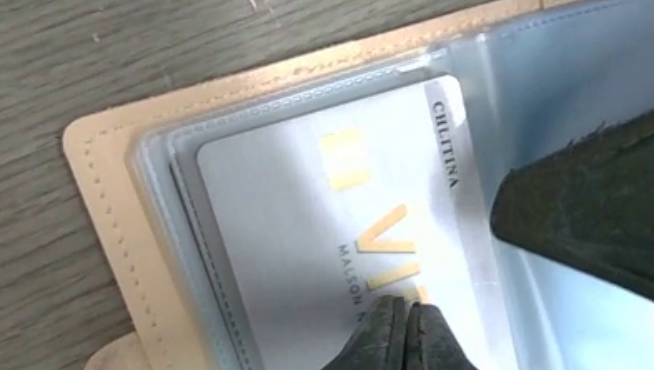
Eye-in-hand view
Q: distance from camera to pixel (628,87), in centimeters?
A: roughly 16.1 cm
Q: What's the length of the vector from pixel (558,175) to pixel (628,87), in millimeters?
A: roughly 47 mm
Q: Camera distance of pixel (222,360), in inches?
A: roughly 5.7 in
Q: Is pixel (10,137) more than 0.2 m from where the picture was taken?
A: nope
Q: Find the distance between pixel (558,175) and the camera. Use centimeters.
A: roughly 12.8 cm
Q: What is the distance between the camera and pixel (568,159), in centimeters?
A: roughly 12.7 cm
